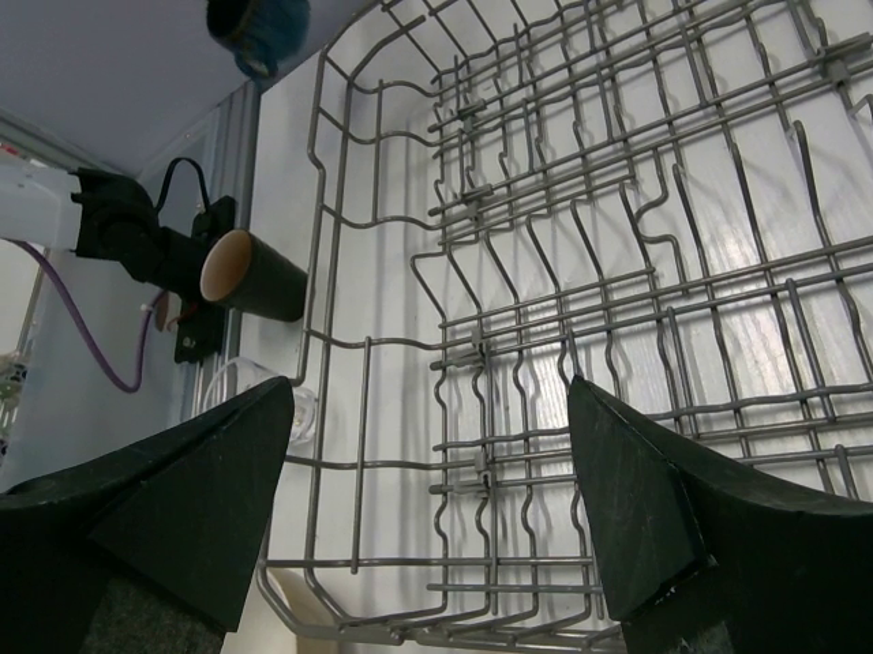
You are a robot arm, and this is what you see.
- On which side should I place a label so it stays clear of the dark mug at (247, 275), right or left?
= right
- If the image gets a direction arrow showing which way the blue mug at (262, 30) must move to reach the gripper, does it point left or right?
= right
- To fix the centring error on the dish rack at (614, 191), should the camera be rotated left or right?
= right
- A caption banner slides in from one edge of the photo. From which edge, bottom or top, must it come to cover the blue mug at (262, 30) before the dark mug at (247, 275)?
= top
